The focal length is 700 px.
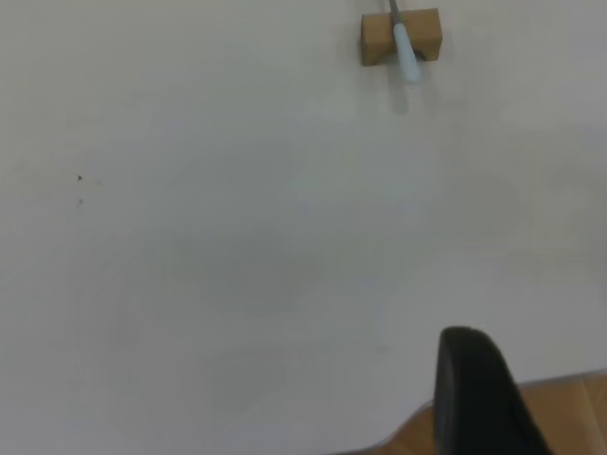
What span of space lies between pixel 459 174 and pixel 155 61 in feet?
0.864

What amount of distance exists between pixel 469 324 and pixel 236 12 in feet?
1.069

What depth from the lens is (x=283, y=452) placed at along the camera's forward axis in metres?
0.447

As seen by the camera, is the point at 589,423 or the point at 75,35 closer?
the point at 75,35

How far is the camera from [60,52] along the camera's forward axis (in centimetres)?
58.9

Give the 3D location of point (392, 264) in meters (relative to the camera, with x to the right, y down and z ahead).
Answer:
(0.063, 0.026, 0.496)

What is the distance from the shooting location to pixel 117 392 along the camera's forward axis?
1.530 ft

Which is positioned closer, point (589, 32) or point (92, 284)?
point (92, 284)

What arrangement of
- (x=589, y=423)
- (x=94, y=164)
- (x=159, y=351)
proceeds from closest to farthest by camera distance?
1. (x=159, y=351)
2. (x=94, y=164)
3. (x=589, y=423)

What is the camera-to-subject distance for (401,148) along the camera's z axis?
537 mm

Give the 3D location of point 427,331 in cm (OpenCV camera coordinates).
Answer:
(8.3, 7.0, 47.5)

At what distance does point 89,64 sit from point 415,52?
0.267 m

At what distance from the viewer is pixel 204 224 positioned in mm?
516

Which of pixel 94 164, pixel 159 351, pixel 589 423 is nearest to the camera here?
pixel 159 351

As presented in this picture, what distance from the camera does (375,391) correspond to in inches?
18.10

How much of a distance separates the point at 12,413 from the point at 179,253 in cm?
15.0

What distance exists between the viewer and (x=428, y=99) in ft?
1.820

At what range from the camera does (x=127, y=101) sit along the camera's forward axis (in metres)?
0.565

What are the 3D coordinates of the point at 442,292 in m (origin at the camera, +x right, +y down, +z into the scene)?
(0.095, 0.045, 0.486)

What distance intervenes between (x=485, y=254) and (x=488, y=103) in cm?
12.8

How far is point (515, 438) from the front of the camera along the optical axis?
8.8 centimetres

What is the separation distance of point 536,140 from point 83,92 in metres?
0.358

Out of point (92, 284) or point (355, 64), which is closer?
point (92, 284)
